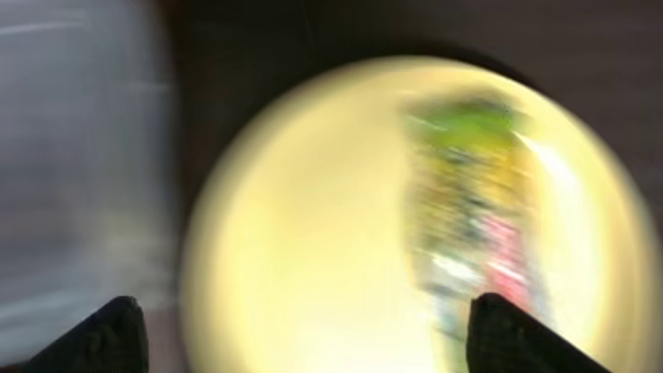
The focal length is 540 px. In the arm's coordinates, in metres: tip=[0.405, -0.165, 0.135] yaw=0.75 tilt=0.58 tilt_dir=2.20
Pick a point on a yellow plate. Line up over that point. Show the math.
Yellow plate: at (314, 268)
Spot straight below the gripper: (273, 251)
Gap right in the image ≈ 0.018 m
Gap up in the image ≈ -0.007 m
Image right, in the arm's axes = (cos(yaw), sin(yaw)) = (cos(0.75), sin(0.75)) = (0.732, 0.682)
Image up, in the arm's axes = (-sin(yaw), cos(yaw)) = (-0.682, 0.732)
Move = gap right × image right + gap up × image up = 0.018 × (0.732, 0.682) + (-0.007) × (-0.682, 0.732) = (0.018, 0.007) m
New position = tip + move = (0.405, -0.165) + (0.018, 0.007) = (0.423, -0.158) m
Length of the move = √(0.018² + 0.007²) = 0.019 m
Lined up before the move (within 0.02 m)? 0.019 < 0.02, so yes
